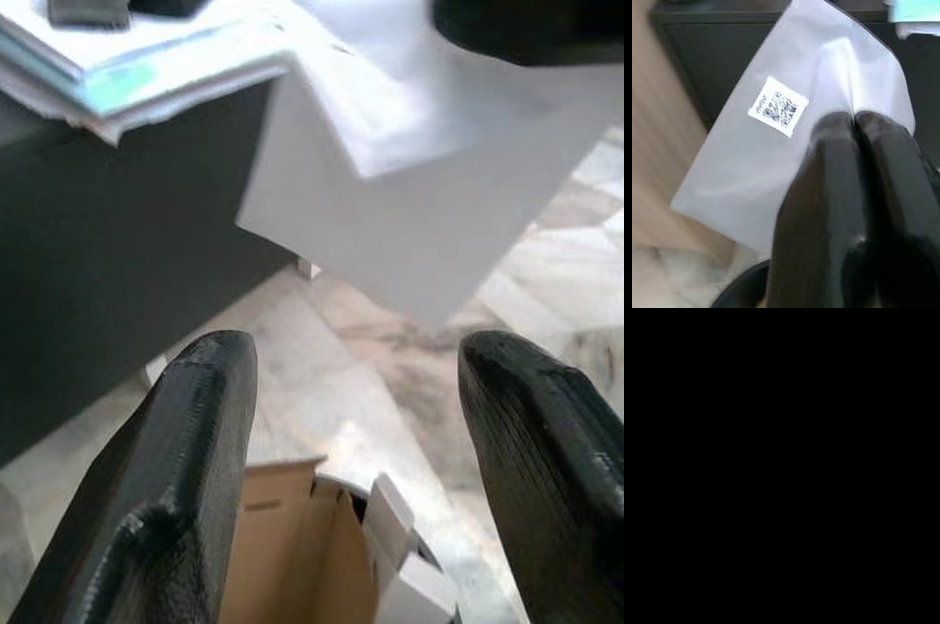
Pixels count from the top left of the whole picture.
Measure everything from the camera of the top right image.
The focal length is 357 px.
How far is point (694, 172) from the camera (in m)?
0.12
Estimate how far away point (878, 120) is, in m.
0.08
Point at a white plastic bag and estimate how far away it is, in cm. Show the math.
Position in the image: (793, 139)
Endpoints: (738, 242), (871, 35)
Size in the image = √((871 − 738)² + (242 − 35)²) = 246 px
True size ≈ 8.3 cm
Distance from the camera = focal length × true size ÷ size in the image = 357 × 8.3 ÷ 246 = 12.0 cm
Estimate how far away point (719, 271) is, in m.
0.83
